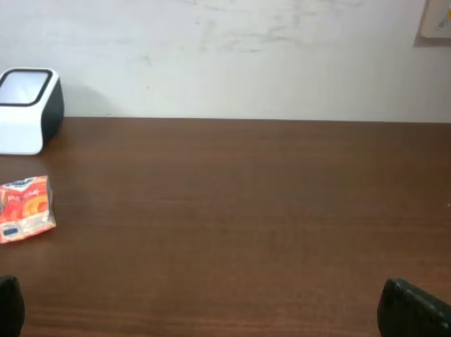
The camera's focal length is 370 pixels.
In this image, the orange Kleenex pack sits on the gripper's left.
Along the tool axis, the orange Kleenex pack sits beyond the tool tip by 222mm.
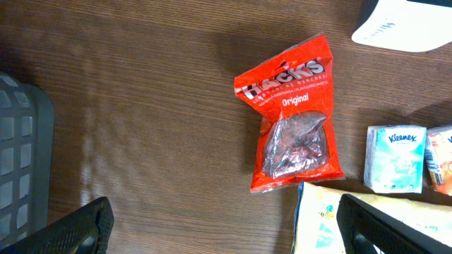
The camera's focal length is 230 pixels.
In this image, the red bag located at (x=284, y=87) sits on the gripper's right.
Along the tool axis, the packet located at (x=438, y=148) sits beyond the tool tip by 142mm.
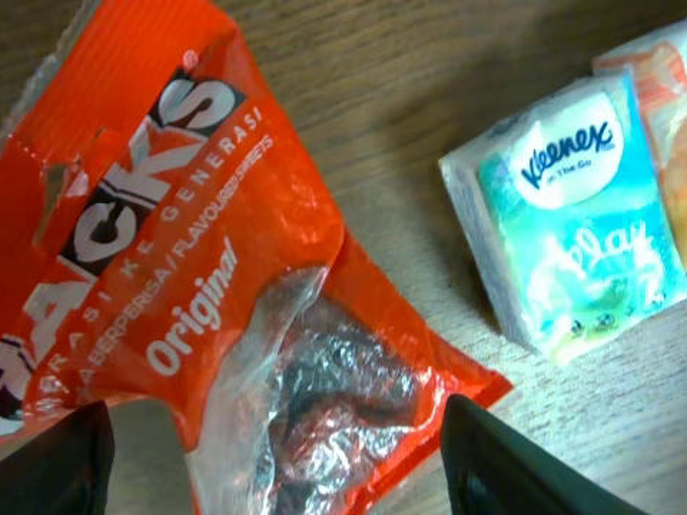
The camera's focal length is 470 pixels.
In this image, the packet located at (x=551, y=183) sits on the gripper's right.
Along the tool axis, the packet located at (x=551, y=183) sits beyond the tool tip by 51mm.
